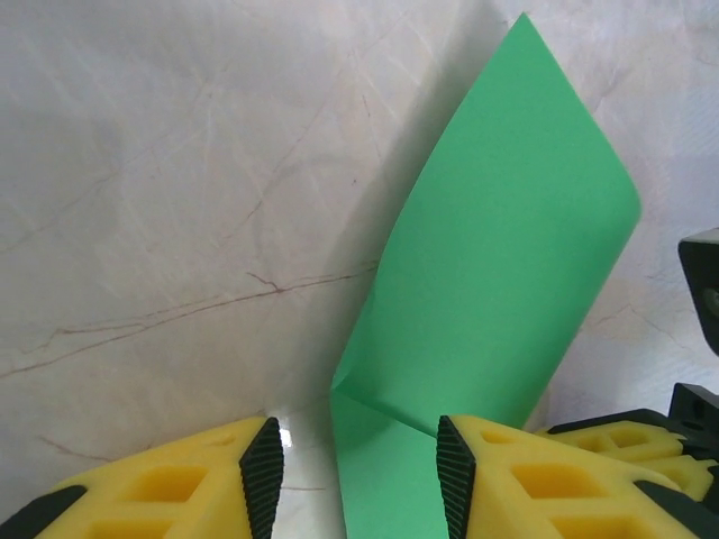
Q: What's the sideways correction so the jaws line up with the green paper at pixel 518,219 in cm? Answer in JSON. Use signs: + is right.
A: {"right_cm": 4.5}
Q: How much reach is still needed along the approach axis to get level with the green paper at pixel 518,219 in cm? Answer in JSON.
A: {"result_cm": 4.8}
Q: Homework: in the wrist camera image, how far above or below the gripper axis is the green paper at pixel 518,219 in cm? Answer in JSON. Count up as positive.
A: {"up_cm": 3.2}
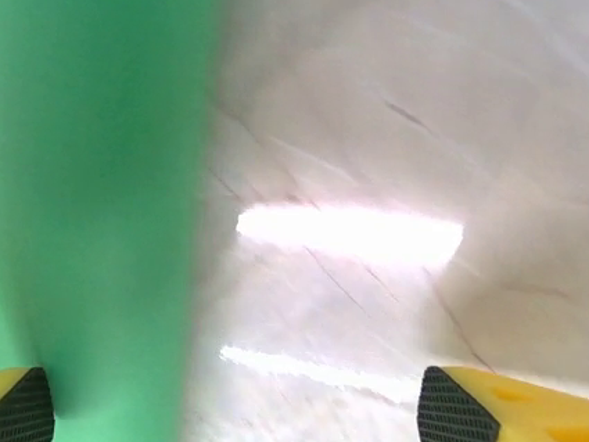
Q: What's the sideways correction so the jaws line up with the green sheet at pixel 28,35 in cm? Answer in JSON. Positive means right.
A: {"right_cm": -3.2}
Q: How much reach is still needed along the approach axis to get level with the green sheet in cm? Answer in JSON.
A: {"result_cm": 1.6}
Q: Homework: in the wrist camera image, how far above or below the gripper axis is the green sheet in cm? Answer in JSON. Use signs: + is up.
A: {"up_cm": 5.7}
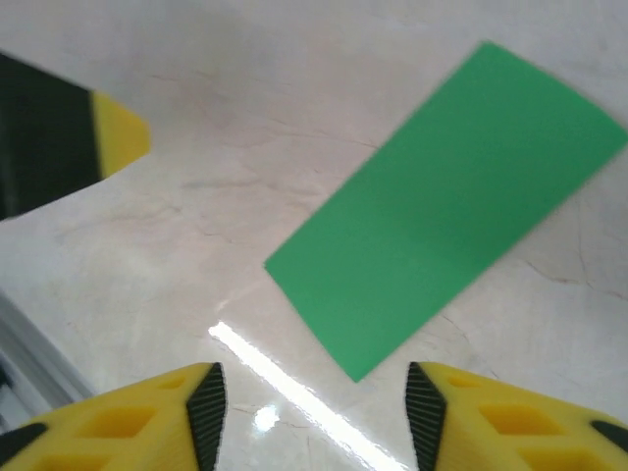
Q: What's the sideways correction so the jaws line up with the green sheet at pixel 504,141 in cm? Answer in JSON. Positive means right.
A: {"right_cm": 10.6}
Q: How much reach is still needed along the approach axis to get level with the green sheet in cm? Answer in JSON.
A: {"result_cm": 14.7}
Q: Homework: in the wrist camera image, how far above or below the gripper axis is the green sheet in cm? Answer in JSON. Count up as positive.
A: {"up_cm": 2.6}
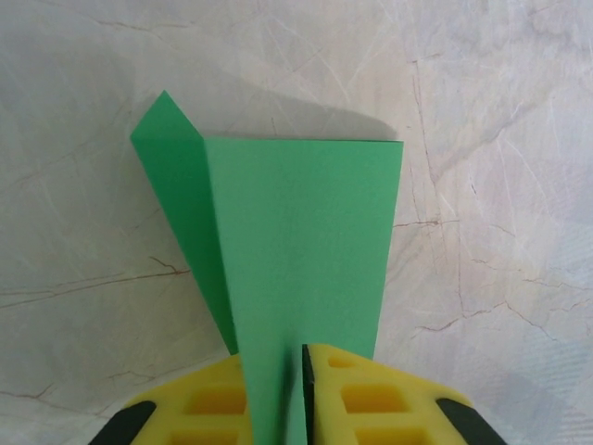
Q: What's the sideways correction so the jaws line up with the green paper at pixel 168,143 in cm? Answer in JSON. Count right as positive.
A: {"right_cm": -2.7}
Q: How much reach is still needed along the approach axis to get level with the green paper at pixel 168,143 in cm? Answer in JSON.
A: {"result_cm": 1.0}
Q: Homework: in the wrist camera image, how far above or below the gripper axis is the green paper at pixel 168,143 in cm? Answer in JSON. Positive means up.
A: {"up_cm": 5.4}
